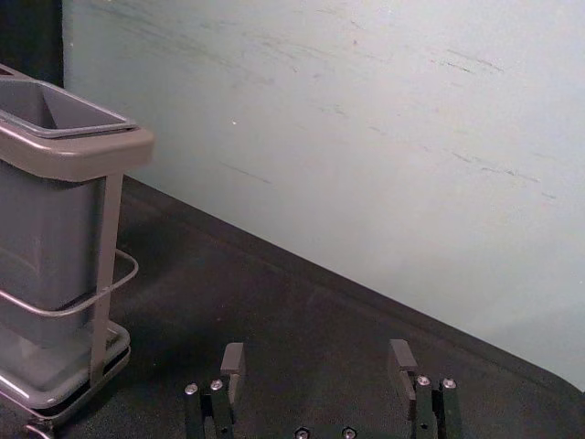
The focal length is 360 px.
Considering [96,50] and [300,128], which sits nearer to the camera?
[300,128]

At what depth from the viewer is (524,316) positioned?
66.5 cm

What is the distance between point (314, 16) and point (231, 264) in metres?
0.47

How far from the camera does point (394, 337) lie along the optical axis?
1.180ft

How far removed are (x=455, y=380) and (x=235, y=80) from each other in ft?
2.00

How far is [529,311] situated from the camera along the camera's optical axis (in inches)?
25.90

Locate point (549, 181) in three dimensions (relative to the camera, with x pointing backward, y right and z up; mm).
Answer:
(-580, 419, 63)

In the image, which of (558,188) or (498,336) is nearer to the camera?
(558,188)

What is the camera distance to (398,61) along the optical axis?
0.59 m

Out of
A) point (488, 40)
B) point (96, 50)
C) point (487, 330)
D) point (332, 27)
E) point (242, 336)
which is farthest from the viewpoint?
point (96, 50)

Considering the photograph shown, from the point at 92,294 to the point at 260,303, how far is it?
17.0 cm

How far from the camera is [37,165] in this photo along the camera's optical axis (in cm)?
12.7

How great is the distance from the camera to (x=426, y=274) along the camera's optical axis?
0.70 metres

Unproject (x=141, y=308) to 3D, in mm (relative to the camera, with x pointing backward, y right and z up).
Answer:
(-294, -124, -72)

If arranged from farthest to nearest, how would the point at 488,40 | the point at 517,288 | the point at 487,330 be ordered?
1. the point at 487,330
2. the point at 517,288
3. the point at 488,40

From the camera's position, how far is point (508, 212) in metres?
0.61

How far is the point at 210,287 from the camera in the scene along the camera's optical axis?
34.0cm

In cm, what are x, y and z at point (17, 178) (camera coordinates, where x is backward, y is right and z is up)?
(-14.6, -11.2, 1.7)

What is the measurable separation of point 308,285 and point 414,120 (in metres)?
0.38

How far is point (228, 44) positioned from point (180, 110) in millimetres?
169

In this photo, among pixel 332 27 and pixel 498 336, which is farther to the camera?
pixel 498 336

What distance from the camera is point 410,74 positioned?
0.59 m
